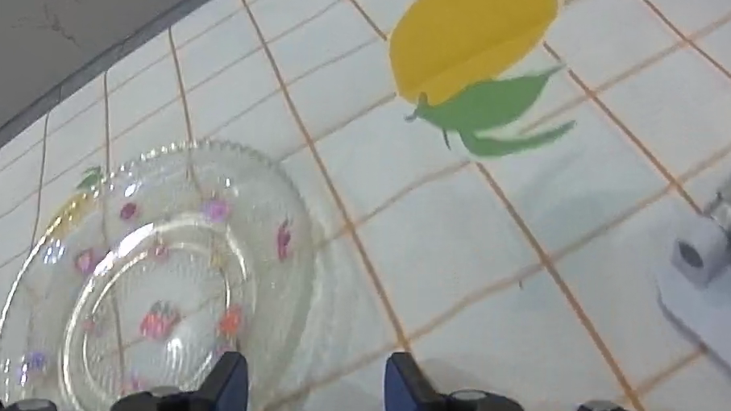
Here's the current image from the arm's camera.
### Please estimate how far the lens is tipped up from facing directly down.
about 41°

